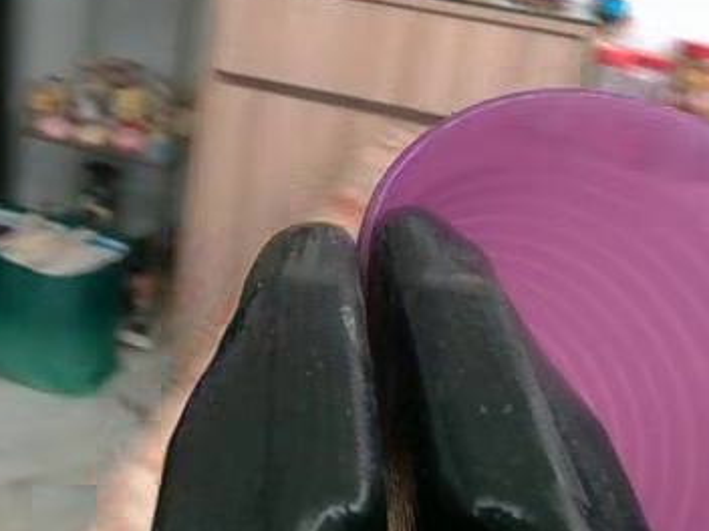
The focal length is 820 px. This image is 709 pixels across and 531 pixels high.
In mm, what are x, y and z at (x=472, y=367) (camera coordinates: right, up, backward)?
(9, -8, -67)

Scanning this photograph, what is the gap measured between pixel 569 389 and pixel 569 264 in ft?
0.23

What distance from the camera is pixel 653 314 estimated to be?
13.4 cm

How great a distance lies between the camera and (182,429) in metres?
0.07

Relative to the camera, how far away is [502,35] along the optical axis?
1.13 metres

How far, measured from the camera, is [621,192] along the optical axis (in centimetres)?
12.8

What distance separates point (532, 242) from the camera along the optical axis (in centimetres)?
13.4

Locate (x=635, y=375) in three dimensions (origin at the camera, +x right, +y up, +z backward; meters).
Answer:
(0.044, -0.017, -0.135)

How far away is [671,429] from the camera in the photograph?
0.13 metres

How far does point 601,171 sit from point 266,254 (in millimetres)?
62

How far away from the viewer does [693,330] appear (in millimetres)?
131

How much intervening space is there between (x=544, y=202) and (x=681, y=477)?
1.78 inches

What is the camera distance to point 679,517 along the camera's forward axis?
0.12 meters

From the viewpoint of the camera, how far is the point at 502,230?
132 millimetres

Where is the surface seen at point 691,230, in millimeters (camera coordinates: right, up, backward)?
(51, 6, -127)
